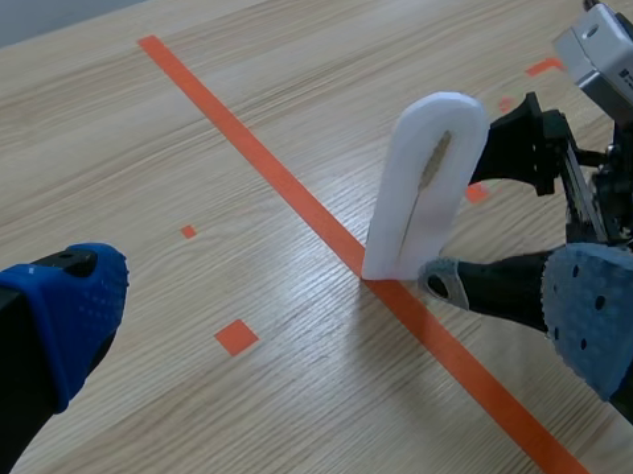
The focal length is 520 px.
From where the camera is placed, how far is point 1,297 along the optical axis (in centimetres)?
7.9

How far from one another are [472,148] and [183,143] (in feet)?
0.81

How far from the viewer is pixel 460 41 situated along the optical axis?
53.0 cm

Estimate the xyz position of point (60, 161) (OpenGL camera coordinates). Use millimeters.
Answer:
(-201, 59, -399)

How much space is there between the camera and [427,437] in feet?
0.95

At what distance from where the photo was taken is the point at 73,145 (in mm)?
410

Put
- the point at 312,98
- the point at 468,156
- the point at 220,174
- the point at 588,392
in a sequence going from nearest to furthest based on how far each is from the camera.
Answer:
the point at 468,156 → the point at 588,392 → the point at 220,174 → the point at 312,98

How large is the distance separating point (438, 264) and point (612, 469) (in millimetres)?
147

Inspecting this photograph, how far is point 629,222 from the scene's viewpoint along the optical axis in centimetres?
26.5

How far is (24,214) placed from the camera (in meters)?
0.37

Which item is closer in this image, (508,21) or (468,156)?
(468,156)

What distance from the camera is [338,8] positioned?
0.56 m

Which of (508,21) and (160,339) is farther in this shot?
(508,21)

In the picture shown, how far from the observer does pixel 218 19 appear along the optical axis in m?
0.53

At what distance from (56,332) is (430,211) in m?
0.23

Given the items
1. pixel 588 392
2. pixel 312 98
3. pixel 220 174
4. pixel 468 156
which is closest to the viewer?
pixel 468 156

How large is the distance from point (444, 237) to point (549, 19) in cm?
38.6

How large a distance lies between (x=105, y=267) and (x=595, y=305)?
0.309 feet

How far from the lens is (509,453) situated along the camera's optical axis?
0.946 ft

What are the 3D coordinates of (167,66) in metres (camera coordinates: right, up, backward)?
(-0.139, 0.159, -0.479)

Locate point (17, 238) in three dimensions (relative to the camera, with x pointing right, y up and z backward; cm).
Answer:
(-20.9, -0.1, -35.3)

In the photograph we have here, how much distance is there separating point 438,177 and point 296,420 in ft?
0.51

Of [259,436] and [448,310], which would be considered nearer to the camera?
[259,436]
